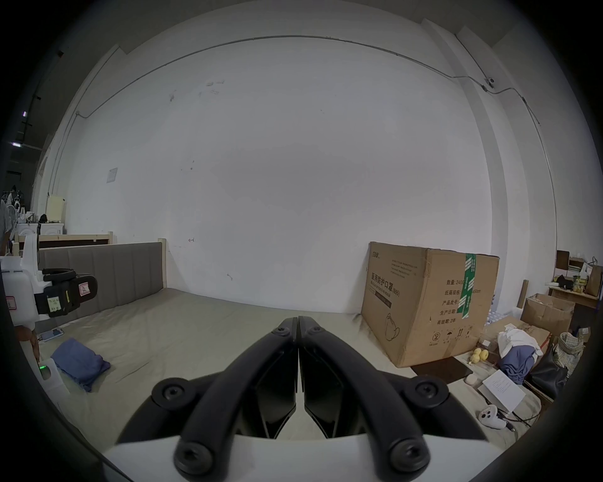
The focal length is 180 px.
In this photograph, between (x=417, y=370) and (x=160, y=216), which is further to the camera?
(x=160, y=216)

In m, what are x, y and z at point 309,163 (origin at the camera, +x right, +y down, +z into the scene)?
(0.055, -0.523, 1.119)

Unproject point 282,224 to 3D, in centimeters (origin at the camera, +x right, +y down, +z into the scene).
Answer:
(-12.2, -10.7, 113.4)

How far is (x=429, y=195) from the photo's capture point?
3.646ft

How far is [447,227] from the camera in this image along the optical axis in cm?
111.8

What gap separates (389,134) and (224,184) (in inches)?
50.49

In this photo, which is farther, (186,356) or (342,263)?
(342,263)

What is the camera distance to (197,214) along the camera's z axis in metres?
1.136

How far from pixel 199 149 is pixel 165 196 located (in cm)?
45.9

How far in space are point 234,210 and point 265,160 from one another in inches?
15.91

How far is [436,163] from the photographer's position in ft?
3.609

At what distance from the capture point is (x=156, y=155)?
1118 mm

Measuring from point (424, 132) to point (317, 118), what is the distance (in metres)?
0.926

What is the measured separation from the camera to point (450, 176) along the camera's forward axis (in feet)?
3.613

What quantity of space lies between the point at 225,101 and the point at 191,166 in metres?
0.632

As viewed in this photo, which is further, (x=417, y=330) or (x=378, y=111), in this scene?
(x=378, y=111)

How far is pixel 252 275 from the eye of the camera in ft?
3.758

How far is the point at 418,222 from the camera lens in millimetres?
1121

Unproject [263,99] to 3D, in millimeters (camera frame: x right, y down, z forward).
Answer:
(-302, -1121, 1102)

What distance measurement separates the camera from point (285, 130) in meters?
1.112

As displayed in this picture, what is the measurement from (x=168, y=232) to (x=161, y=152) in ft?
2.389
